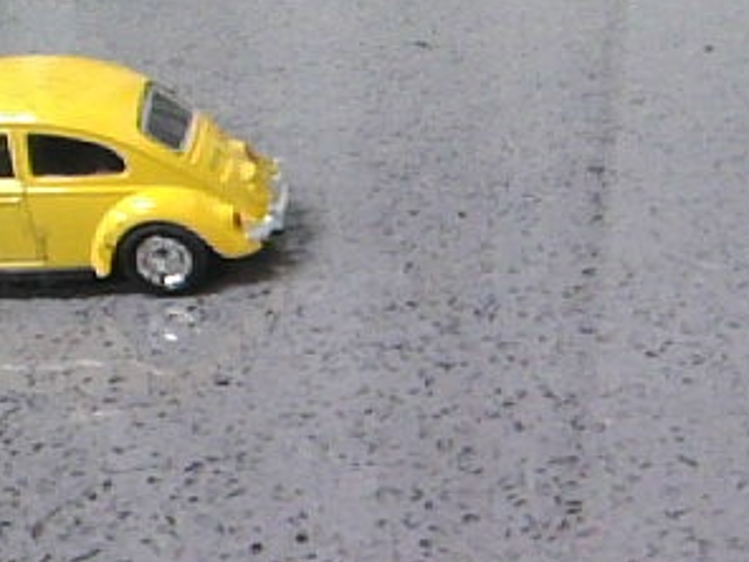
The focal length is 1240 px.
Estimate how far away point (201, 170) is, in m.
0.26
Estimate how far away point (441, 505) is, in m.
0.21
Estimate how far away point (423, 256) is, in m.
0.28
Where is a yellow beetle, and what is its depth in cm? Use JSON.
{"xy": [39, 160], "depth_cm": 25.5}
